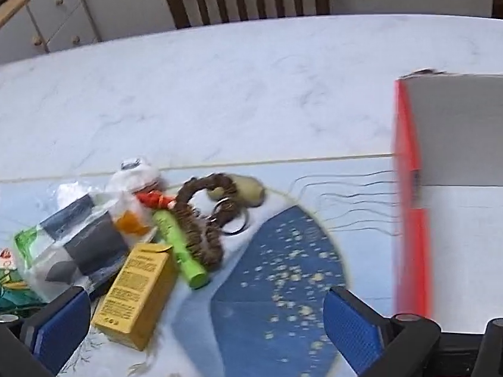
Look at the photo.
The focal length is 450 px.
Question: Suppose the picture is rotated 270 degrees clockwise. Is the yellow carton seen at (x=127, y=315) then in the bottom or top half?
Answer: bottom

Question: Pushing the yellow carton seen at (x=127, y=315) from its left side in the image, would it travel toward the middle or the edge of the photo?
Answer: the middle

